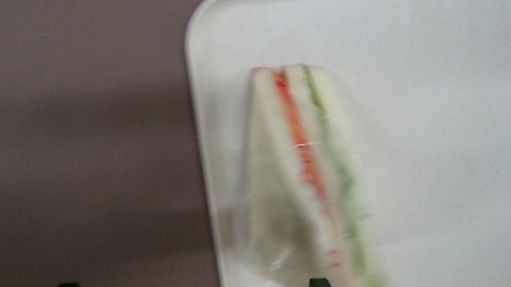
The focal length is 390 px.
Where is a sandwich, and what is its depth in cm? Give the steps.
Location: (305, 212)
Edges: (249, 201), (355, 177)
Size in the image = √((355 - 249)² + (201 - 177)²) = 109 px
Physical size ≈ 7.8 cm
Distance from the camera = focal length · physical size / size in the image = 390 · 7.8 / 109 = 27.9 cm
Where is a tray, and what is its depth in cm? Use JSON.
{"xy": [449, 57], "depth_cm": 26.5}
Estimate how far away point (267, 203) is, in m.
0.28
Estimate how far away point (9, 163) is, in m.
0.28
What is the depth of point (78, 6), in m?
0.25
